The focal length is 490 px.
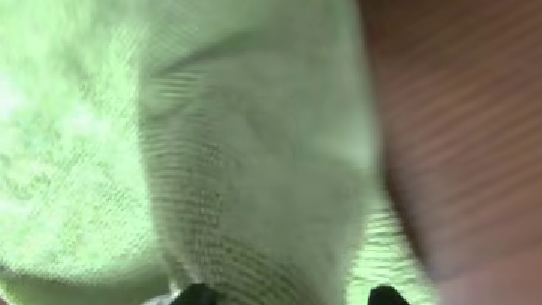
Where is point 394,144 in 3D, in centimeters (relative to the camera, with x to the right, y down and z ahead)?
(4.6, -0.3, 18.0)

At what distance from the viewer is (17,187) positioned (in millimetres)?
190

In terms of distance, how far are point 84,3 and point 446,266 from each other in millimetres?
164

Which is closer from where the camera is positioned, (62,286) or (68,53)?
(68,53)

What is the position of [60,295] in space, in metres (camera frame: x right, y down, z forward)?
(-0.085, 0.058, 0.199)

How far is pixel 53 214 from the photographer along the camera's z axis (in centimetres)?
19.1

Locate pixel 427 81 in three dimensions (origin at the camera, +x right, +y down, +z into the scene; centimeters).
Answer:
(5.8, -2.6, 17.6)

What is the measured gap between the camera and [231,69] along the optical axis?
0.510 feet

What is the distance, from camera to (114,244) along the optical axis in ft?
0.626

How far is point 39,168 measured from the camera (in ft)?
0.613

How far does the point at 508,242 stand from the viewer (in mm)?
181

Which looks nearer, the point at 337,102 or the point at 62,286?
the point at 337,102

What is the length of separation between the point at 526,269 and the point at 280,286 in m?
0.126

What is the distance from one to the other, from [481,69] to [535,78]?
20 millimetres

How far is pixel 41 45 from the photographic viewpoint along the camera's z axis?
0.175 m

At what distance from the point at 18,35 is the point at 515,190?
0.624ft

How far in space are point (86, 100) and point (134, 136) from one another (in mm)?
22

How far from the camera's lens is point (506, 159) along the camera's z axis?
0.177 metres

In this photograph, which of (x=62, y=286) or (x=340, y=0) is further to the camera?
(x=62, y=286)

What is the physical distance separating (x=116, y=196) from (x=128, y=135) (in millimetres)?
25

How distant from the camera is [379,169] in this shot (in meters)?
0.182
